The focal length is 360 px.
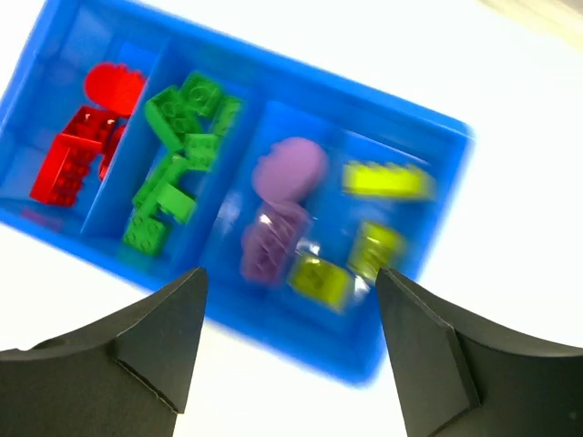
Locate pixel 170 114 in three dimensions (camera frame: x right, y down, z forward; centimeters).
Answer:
(-11.1, -9.5, 31.2)

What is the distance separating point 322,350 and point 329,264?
7.4cm

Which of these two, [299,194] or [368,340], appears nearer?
[368,340]

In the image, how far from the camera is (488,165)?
1.062 ft

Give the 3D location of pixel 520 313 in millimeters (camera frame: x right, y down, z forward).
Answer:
(197, 80, 314)

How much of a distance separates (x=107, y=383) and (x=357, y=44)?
35.1 cm

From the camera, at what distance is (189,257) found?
307mm

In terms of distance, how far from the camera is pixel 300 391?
0.326 metres

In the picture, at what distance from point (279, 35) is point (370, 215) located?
196 mm

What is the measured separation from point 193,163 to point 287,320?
0.158m

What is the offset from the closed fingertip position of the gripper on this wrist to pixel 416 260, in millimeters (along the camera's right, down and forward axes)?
(84, 5, 98)

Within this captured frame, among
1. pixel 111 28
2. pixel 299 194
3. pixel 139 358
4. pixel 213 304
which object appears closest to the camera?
pixel 139 358

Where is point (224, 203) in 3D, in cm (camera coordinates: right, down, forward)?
(-6.9, -1.8, 33.6)

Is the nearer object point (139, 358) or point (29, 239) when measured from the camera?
point (139, 358)

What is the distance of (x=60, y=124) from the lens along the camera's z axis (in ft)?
1.064

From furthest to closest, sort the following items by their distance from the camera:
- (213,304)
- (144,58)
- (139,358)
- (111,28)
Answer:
1. (144,58)
2. (111,28)
3. (213,304)
4. (139,358)

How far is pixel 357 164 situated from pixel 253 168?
0.326 ft

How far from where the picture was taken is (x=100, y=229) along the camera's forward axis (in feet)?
1.014

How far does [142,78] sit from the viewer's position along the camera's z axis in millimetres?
324

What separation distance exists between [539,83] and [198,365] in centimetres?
40.9

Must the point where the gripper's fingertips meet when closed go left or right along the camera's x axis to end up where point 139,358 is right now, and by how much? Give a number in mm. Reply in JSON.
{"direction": "left", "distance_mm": 34}

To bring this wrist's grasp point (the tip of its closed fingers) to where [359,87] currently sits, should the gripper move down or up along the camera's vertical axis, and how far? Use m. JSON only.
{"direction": "up", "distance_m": 0.119}

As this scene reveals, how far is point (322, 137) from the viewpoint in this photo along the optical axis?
335mm

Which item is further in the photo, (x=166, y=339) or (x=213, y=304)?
(x=213, y=304)

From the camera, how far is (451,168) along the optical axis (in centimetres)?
24.7

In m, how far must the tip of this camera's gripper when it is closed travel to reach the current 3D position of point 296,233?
0.129

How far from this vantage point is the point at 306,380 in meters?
0.326
